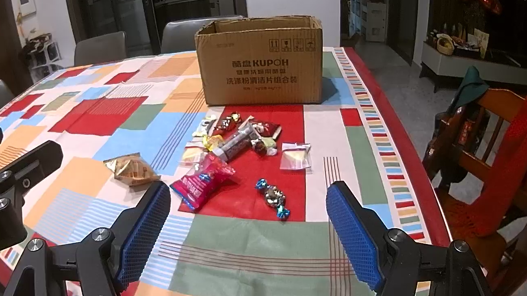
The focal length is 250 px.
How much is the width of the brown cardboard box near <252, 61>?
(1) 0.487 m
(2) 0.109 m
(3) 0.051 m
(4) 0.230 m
(4) 0.230 m
